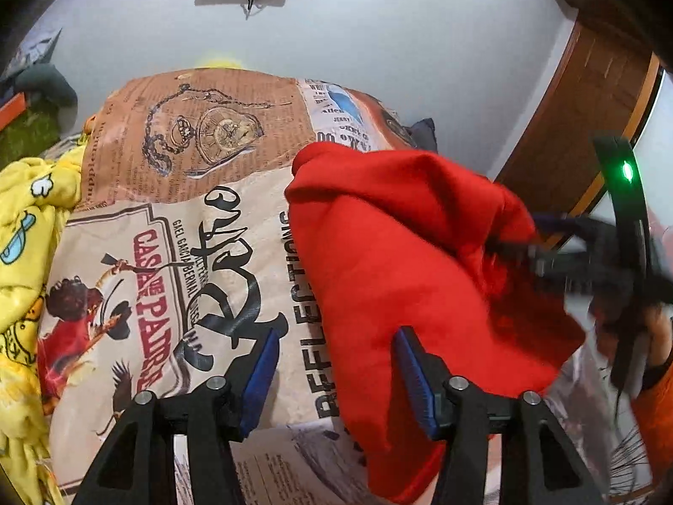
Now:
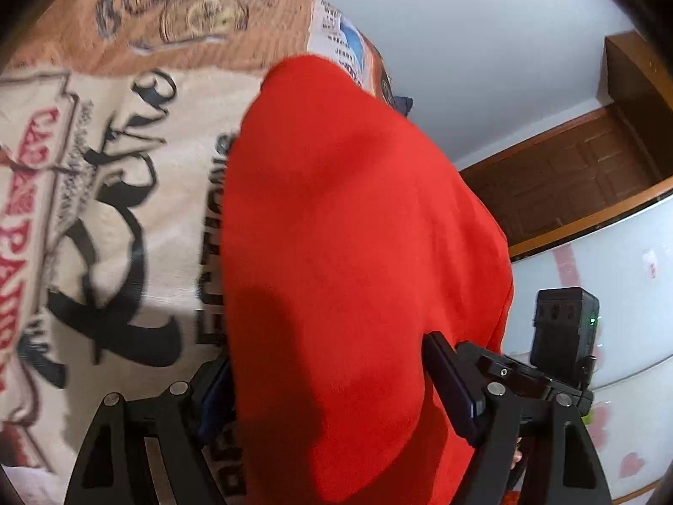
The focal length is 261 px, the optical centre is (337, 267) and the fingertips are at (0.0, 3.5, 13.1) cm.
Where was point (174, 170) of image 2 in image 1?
[260, 241]
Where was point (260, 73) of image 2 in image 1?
[289, 164]
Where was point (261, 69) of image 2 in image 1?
[288, 160]
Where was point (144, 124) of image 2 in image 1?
[227, 223]
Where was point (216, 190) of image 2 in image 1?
[288, 242]
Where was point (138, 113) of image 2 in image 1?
[219, 218]
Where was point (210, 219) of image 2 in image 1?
[289, 257]
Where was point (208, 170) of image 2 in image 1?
[281, 234]
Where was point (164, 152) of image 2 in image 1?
[249, 233]
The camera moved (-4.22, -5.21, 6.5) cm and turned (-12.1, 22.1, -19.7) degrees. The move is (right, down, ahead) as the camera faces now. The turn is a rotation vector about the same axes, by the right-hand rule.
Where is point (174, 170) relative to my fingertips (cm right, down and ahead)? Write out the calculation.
In image 1: (260, 241)
Lens distortion: too large to triangulate
Depth by eye ≈ 11.3 cm
Right of the camera ≈ -8.8 cm
Down from the camera ≈ -5.2 cm
From the fingertips = (right, down, depth) − fingertips = (-8.8, -5.2, 11.3) − (0.0, 3.5, 13.1) = (-8.8, -8.7, -1.8) cm
Is that point where the fingertips would close? no
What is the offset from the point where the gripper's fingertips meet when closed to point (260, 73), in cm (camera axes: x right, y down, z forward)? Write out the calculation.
In image 1: (289, 164)
Lens distortion: too large to triangulate
Depth by eye ≈ 19.5 cm
Right of the camera ≈ -7.6 cm
Down from the camera ≈ -18.9 cm
From the fingertips = (right, down, depth) − fingertips = (-7.6, -18.9, 19.5) − (0.0, 3.5, 13.1) = (-7.6, -22.4, 6.4) cm
Is that point where the fingertips would close? no
